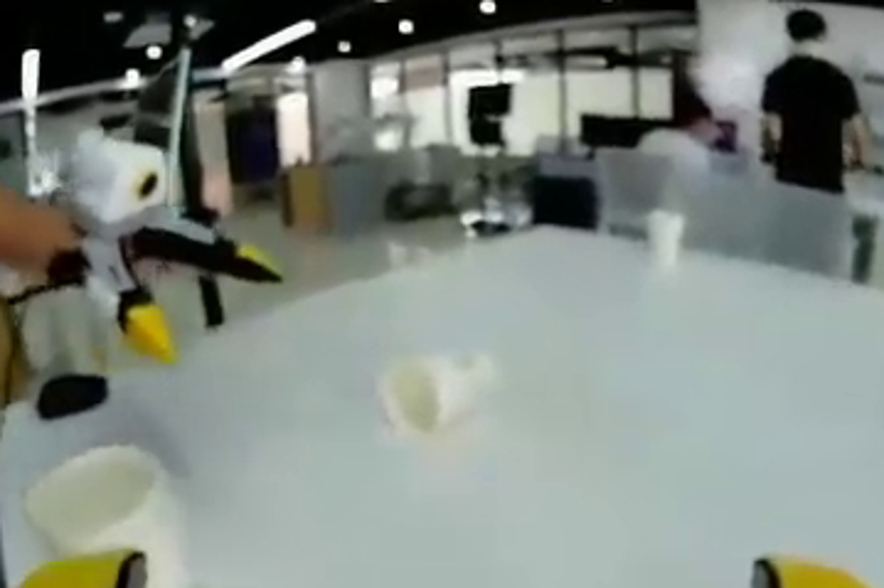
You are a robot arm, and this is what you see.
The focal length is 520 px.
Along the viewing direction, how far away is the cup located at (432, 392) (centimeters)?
It's 42.1 centimeters away.
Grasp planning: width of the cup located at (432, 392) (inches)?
Around 2.5 inches across.
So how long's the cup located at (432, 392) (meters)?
About 0.092 meters, I think.
